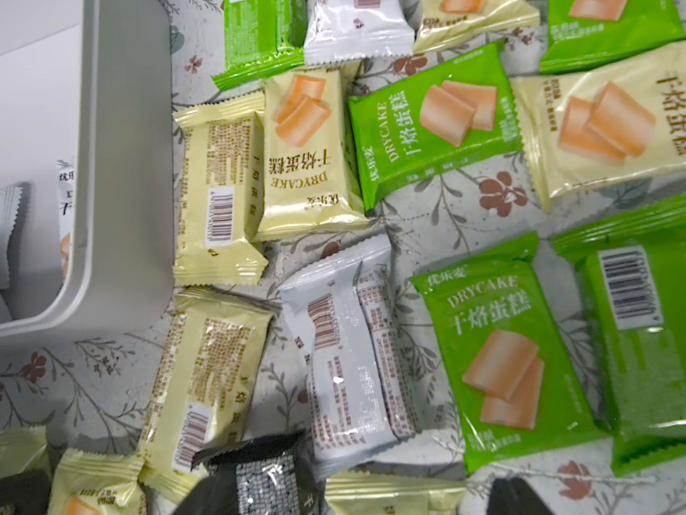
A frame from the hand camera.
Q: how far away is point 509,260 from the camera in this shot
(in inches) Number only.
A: 7.1
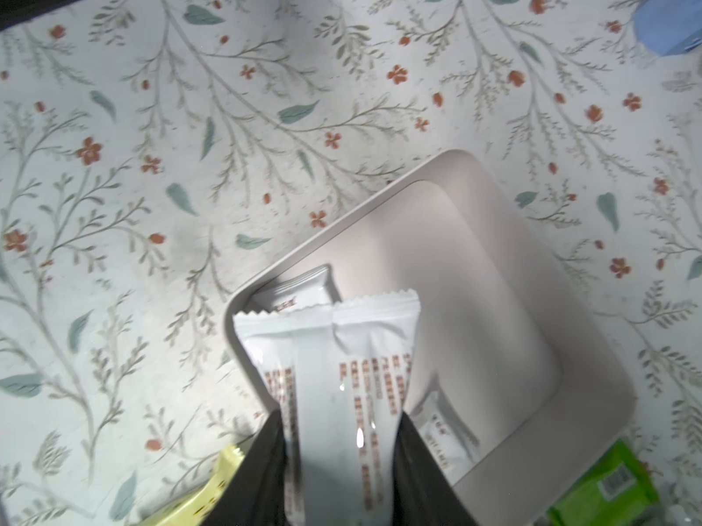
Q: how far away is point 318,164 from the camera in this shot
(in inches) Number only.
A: 9.3
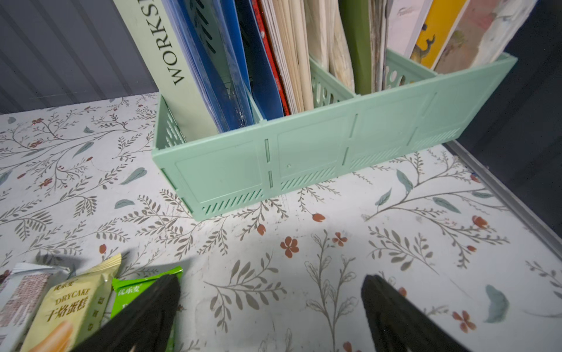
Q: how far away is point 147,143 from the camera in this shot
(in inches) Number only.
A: 11.5
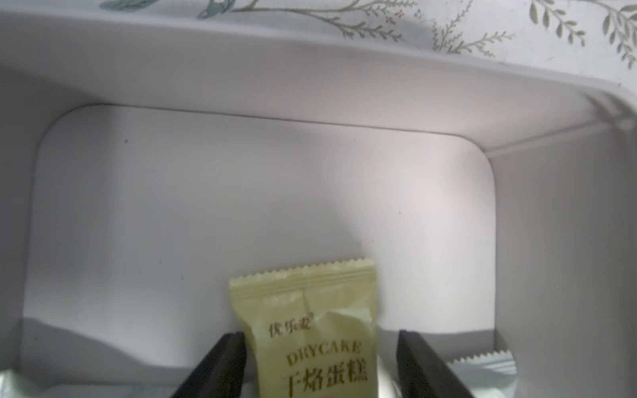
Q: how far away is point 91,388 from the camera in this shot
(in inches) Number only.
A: 3.8
